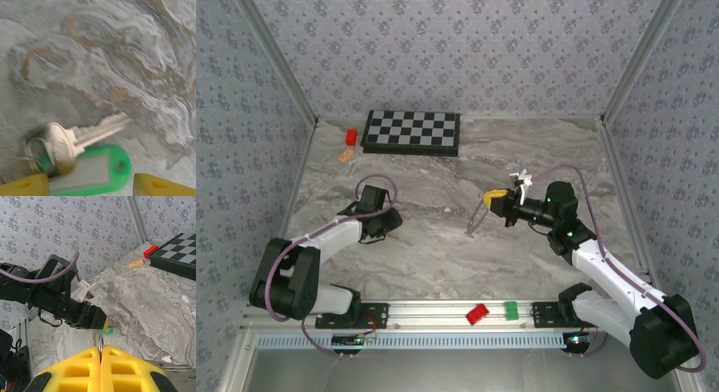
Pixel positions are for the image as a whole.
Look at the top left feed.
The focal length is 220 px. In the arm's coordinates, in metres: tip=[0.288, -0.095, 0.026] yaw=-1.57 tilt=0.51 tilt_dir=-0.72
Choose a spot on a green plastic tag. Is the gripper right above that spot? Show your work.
Green plastic tag: pixel (93, 172)
Going straight down, the gripper lands at: (82, 177)
Gap right in the image ≈ 0.005 m
Gap up in the image ≈ 0.002 m
Image right, in the arm's axes = (cos(yaw), sin(yaw)) = (cos(-1.57), sin(-1.57)) = (0.001, -1.000)
Image up, in the arm's axes = (-sin(yaw), cos(yaw)) = (1.000, 0.001)
Move = gap right × image right + gap up × image up = 0.005 × (0.001, -1.000) + 0.002 × (1.000, 0.001) = (0.002, -0.005) m
Goal = tip + move = (0.288, -0.095) + (0.002, -0.005) = (0.290, -0.100) m
Length of the move = √(0.002² + (-0.005)²) = 0.005 m
Lined up (within 0.02 m)? 0.005 < 0.02, so yes
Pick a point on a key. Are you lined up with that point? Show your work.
Key: pixel (85, 134)
Going straight down, the gripper lands at: (82, 177)
Gap right in the image ≈ 0.002 m
Gap up in the image ≈ 0.020 m
Image right, in the arm's axes = (cos(yaw), sin(yaw)) = (cos(-1.57), sin(-1.57)) = (0.001, -1.000)
Image up, in the arm's axes = (-sin(yaw), cos(yaw)) = (1.000, 0.001)
Move = gap right × image right + gap up × image up = 0.002 × (0.001, -1.000) + 0.020 × (1.000, 0.001) = (0.020, -0.002) m
Goal = tip + move = (0.288, -0.095) + (0.020, -0.002) = (0.308, -0.097) m
Length of the move = √(0.020² + (-0.002)²) = 0.02010 m
Lined up (within 0.02 m)? 0.02010 ≥ 0.02, so no
